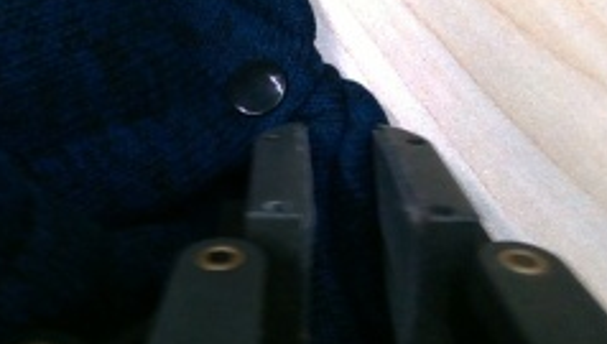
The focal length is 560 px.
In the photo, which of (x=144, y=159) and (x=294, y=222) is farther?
(x=144, y=159)

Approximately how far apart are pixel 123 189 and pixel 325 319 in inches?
1.54

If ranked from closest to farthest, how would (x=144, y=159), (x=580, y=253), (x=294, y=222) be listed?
(x=294, y=222) < (x=144, y=159) < (x=580, y=253)

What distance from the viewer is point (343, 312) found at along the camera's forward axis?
0.297 ft

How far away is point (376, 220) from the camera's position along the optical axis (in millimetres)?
93

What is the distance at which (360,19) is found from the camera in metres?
0.13

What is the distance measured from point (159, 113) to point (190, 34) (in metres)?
0.02

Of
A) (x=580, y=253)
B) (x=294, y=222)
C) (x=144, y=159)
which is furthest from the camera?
(x=580, y=253)

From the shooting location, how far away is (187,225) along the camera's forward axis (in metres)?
0.09

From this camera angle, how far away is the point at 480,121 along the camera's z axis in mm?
121

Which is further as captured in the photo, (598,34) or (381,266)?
(598,34)

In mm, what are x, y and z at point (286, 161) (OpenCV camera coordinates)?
(-3, -2, 87)

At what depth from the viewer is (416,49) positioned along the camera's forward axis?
4.95 inches

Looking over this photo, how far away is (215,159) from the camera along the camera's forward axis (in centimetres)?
9.6

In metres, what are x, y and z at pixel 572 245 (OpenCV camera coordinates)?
(0.054, 0.015, 0.115)

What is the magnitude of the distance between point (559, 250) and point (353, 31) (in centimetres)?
6.4

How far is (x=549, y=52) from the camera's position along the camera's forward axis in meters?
0.13

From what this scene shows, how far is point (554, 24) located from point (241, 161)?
83 millimetres

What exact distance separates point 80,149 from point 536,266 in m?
0.07

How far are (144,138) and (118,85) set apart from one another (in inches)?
0.41

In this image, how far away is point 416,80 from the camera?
124 mm

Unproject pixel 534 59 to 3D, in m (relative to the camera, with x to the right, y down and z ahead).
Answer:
(0.052, -0.026, 0.126)

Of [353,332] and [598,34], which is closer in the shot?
[353,332]
